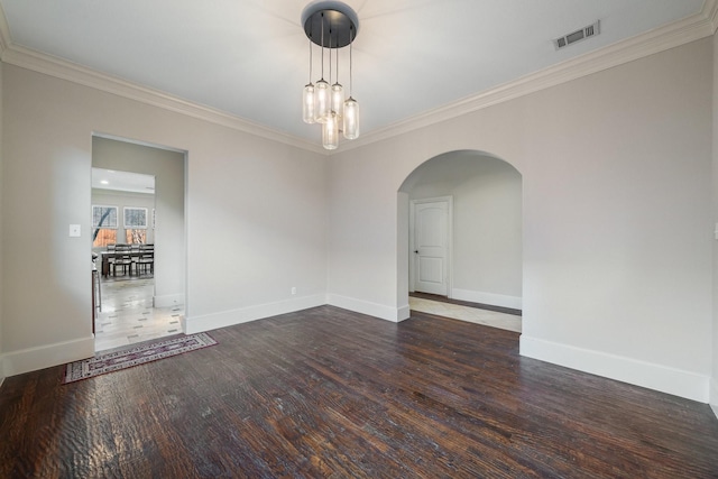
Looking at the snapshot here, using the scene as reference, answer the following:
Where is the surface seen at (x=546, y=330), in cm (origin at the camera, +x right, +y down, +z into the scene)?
(195, 94, 293)

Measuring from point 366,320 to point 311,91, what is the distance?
3226mm

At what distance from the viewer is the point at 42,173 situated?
2.70 m

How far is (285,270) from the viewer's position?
465 cm

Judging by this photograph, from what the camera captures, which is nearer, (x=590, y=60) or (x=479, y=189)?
(x=590, y=60)

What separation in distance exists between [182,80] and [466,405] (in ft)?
13.5

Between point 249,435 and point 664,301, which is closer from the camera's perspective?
point 249,435

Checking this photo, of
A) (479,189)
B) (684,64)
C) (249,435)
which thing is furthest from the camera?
(479,189)

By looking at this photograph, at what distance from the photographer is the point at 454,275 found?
5.96 m

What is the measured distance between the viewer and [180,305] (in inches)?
203

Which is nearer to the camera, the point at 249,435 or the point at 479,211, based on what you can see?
the point at 249,435

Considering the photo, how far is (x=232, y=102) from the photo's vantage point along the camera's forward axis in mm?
3535

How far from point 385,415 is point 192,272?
298 cm

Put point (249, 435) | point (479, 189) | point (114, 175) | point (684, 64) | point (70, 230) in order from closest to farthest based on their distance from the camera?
point (249, 435) < point (684, 64) < point (70, 230) < point (479, 189) < point (114, 175)

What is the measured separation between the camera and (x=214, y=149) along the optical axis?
3.85m

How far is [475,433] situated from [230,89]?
155 inches

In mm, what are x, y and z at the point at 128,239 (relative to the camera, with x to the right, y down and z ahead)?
(-8747, 0, 10719)

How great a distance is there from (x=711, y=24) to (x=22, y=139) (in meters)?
5.82

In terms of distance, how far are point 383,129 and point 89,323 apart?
14.1 ft

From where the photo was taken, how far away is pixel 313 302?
504 cm

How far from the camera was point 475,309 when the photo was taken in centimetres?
505

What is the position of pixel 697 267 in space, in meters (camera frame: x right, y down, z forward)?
(2.67, 0.22, 2.23)

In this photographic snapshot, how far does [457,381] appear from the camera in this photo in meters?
2.51
